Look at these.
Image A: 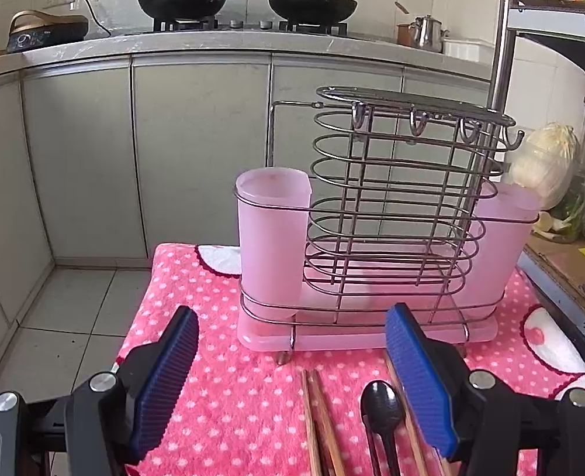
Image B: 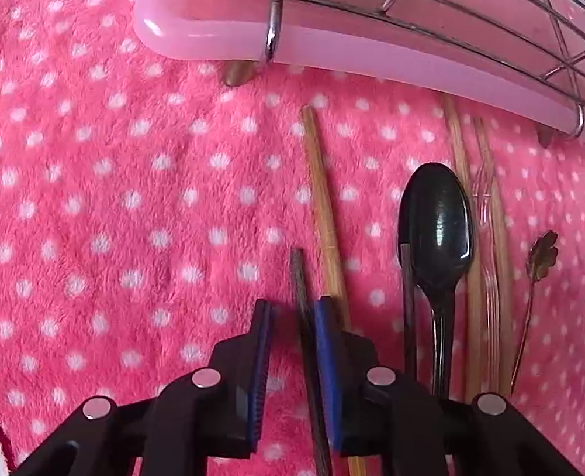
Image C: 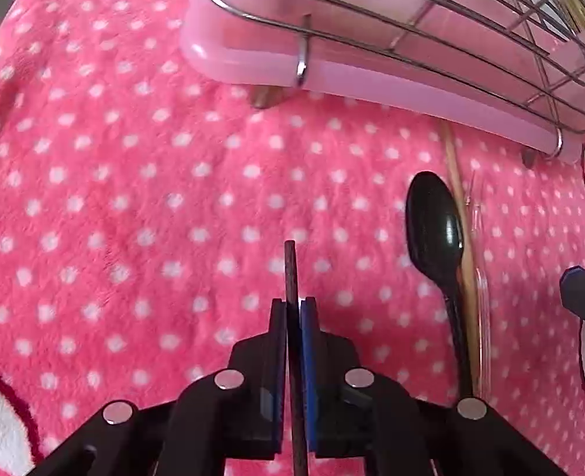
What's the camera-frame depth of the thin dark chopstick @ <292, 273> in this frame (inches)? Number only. 5.2
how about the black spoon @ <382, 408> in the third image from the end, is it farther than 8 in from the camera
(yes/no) Yes.
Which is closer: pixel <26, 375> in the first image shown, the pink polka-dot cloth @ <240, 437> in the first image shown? pink polka-dot cloth @ <240, 437> in the first image shown
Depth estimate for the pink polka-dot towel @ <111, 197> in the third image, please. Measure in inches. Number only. 5.2
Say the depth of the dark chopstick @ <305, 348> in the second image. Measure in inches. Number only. 5.0
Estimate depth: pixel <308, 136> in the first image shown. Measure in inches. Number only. 40.6
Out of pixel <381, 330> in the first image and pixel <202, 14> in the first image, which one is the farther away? pixel <202, 14> in the first image
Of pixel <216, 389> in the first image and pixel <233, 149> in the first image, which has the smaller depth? pixel <216, 389> in the first image
